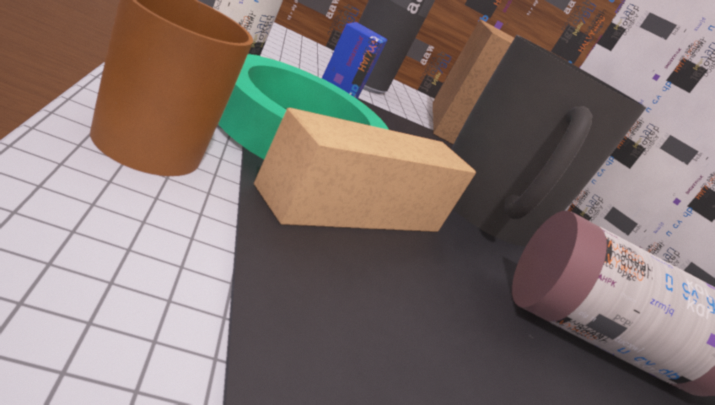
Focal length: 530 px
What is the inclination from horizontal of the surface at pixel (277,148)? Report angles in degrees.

90

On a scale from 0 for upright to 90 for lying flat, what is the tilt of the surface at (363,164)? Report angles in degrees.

0

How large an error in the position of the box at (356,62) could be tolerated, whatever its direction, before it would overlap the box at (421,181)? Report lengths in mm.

98

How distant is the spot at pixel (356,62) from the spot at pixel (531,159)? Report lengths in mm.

136

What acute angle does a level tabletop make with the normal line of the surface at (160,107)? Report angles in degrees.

2

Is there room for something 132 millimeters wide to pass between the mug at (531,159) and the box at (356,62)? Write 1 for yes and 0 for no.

0

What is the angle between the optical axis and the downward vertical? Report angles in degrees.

66

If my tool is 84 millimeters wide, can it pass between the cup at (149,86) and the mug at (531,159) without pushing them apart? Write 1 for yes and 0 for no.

1

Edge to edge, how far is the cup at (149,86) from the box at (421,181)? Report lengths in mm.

23

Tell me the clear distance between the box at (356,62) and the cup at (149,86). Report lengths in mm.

138

